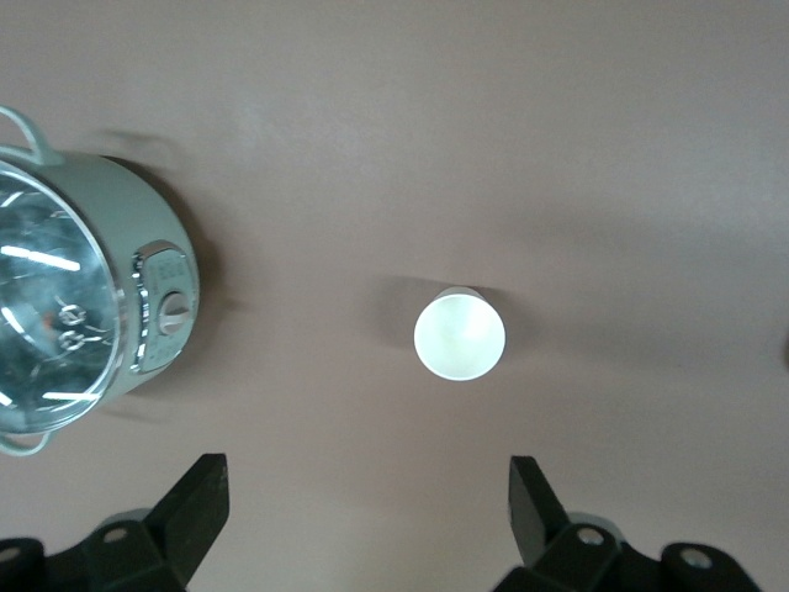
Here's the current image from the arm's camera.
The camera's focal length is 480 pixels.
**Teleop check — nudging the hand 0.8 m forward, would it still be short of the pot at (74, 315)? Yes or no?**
no

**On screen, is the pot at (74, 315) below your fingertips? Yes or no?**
no

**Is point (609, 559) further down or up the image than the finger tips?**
down

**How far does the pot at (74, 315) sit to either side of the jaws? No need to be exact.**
left 31 cm

